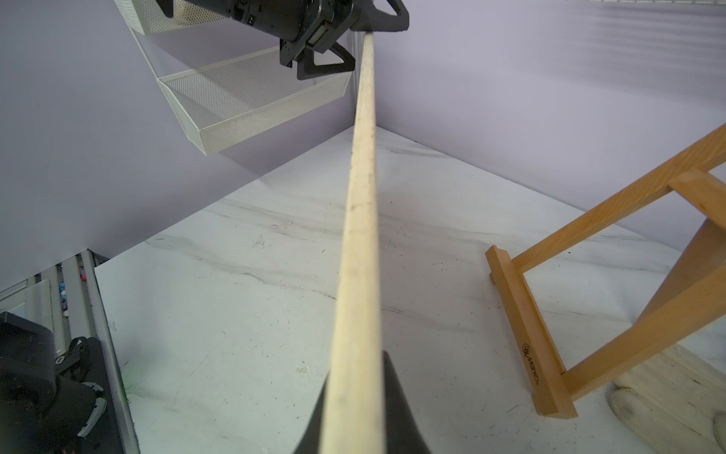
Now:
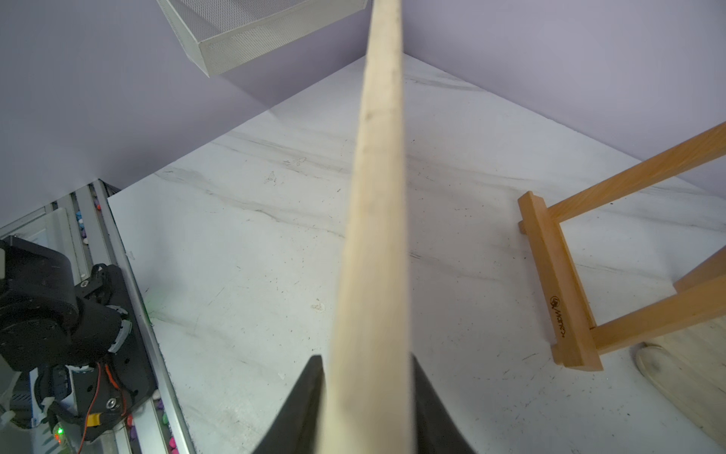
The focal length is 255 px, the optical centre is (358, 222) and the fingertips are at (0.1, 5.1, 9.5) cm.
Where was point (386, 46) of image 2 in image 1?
[364, 156]
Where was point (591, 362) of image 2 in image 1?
[566, 408]
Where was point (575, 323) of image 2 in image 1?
[546, 369]
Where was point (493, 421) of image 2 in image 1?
out of view
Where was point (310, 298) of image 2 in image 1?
[296, 361]
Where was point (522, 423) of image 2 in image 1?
out of view
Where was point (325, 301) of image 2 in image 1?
[311, 363]
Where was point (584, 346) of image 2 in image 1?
[557, 392]
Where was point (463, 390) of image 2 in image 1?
[451, 450]
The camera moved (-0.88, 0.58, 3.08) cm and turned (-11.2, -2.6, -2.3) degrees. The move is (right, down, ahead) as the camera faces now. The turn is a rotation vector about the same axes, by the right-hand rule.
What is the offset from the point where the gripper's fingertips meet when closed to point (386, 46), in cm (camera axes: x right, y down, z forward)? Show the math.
In image 1: (364, 156)
Lens distortion: small, but non-square pixels can throw off triangulation
Depth by eye ≈ 14.8 cm
Right of the camera ≈ 1.6 cm
Down from the camera ≈ -9.5 cm
From the fingertips = (right, down, depth) − fingertips = (1.6, -9.5, 14.8) − (0.1, 5.1, 9.5) = (1.5, -14.6, 5.3) cm
Is that point where the fingertips would close? no
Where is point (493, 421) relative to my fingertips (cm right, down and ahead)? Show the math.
In image 1: out of view, so can't triangulate
Depth by eye ≈ 25.7 cm
Right of the camera ≈ 13.7 cm
Down from the camera ≈ 18.7 cm
From the fingertips = (right, down, depth) − fingertips = (13.7, 18.7, 25.7) − (0.1, 5.1, 9.5) = (13.6, 13.6, 16.2) cm
Is that point where the fingertips would close? no
